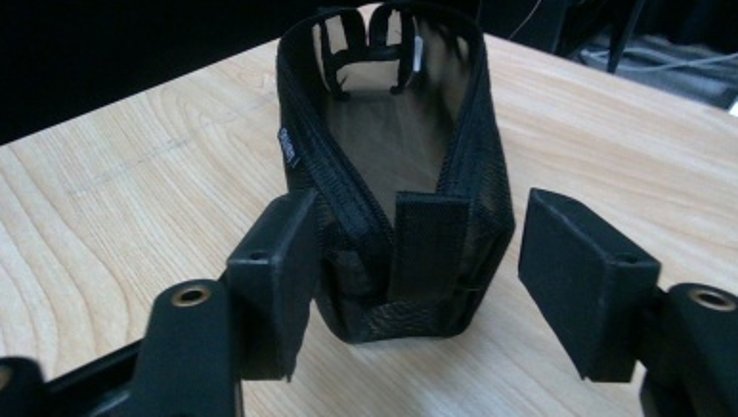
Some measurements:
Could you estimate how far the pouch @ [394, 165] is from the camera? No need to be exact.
24 centimetres.
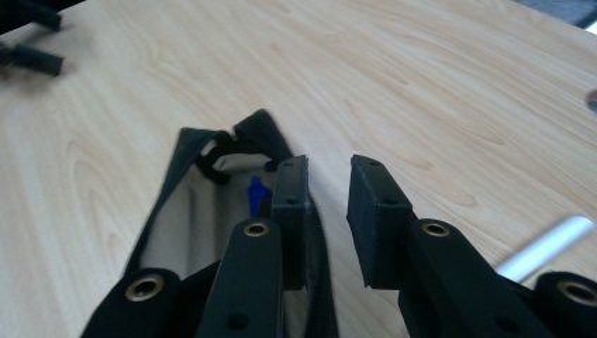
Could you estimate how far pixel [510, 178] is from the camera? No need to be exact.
23 centimetres.
